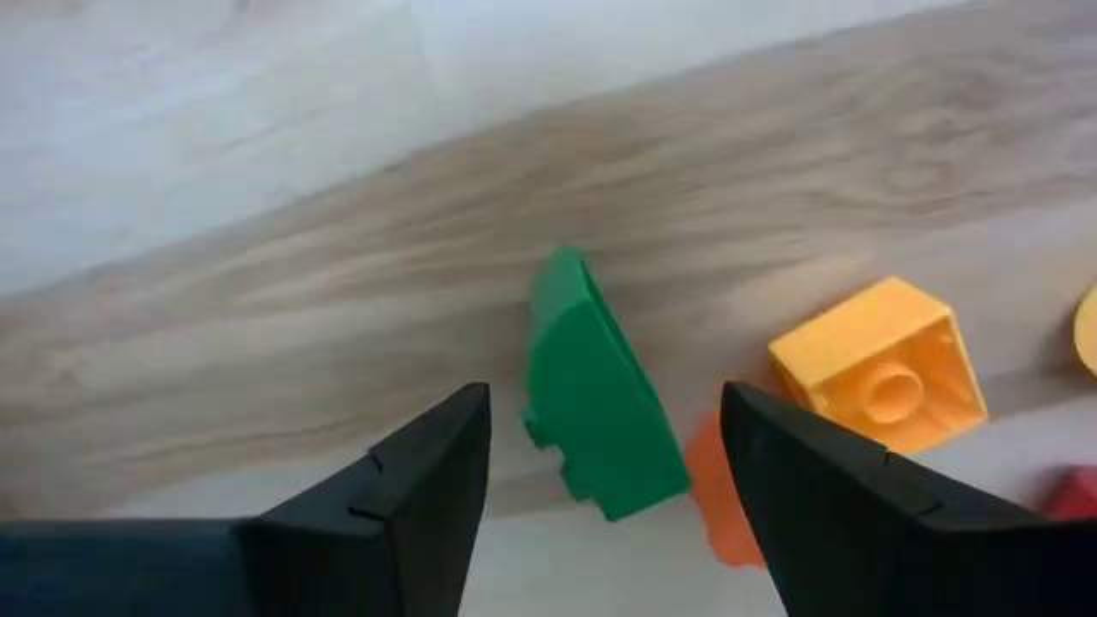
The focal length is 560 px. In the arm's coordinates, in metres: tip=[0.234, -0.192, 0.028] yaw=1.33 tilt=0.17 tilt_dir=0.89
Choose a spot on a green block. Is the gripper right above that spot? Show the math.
Green block: at (590, 386)
Going straight down, the gripper lands at: (605, 410)
Error right in the image ≈ -0.004 m
Error up in the image ≈ 0.009 m
Image right, in the arm's axes = (cos(yaw), sin(yaw)) = (cos(1.33), sin(1.33)) = (0.238, 0.971)
Image up, in the arm's axes = (-sin(yaw), cos(yaw)) = (-0.971, 0.238)
Move = error right · image right + error up · image up = -0.004 · (0.238, 0.971) + 0.009 · (-0.971, 0.238) = (-0.010, -0.002) m
Goal = tip + move = (0.234, -0.192) + (-0.010, -0.002) = (0.224, -0.194) m
Length of the move = √((-0.010)² + (-0.002)²) = 0.010 m
Lined up (within 0.02 m)? 0.010 < 0.02, so yes
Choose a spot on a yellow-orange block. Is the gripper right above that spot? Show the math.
Yellow-orange block: at (883, 371)
Going straight down, the gripper lands at: (605, 410)
Error right in the image ≈ 0.060 m
Error up in the image ≈ 0.002 m
Image right, in the arm's axes = (cos(yaw), sin(yaw)) = (cos(1.33), sin(1.33)) = (0.238, 0.971)
Image up, in the arm's axes = (-sin(yaw), cos(yaw)) = (-0.971, 0.238)
Move = error right · image right + error up · image up = 0.060 · (0.238, 0.971) + 0.002 · (-0.971, 0.238) = (0.012, 0.059) m
Goal = tip + move = (0.234, -0.192) + (0.012, 0.059) = (0.246, -0.133) m
Length of the move = √(0.012² + 0.059²) = 0.060 m
Lined up (within 0.02 m)? 0.060 ≥ 0.02, so no
